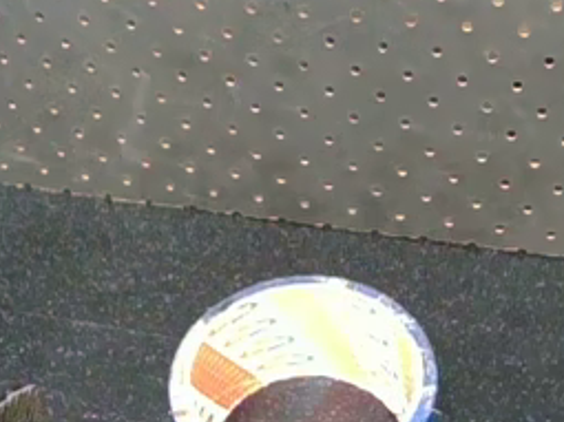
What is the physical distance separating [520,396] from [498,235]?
0.103 metres

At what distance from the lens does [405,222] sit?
376mm

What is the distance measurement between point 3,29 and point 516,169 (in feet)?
0.934

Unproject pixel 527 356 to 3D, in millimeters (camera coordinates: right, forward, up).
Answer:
(103, 295, -61)

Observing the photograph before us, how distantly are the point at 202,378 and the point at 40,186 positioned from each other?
24.2 centimetres

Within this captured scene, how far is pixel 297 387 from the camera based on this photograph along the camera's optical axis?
29.3 cm

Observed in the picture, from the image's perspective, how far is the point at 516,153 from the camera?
13.22 inches

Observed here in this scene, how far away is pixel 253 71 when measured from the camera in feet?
1.207

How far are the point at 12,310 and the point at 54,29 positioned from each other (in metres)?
0.149

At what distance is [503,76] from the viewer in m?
0.320

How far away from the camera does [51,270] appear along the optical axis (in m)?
0.379

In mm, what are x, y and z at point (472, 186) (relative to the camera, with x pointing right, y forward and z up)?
(96, 353, 12)

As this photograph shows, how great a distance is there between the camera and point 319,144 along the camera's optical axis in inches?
14.71

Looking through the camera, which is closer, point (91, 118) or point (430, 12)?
point (430, 12)

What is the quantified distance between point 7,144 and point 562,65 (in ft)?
1.058

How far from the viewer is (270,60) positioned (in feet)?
1.182

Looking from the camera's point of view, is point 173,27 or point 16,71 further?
point 16,71

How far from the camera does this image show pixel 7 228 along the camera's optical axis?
41.1 centimetres

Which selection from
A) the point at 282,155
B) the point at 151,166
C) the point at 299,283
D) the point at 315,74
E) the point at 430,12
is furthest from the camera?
the point at 151,166

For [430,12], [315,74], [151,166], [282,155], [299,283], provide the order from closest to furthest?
1. [299,283]
2. [430,12]
3. [315,74]
4. [282,155]
5. [151,166]

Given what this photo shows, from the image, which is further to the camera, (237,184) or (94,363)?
(237,184)

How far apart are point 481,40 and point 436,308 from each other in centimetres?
12.4

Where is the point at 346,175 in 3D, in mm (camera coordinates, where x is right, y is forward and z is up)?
(34, 377, 19)
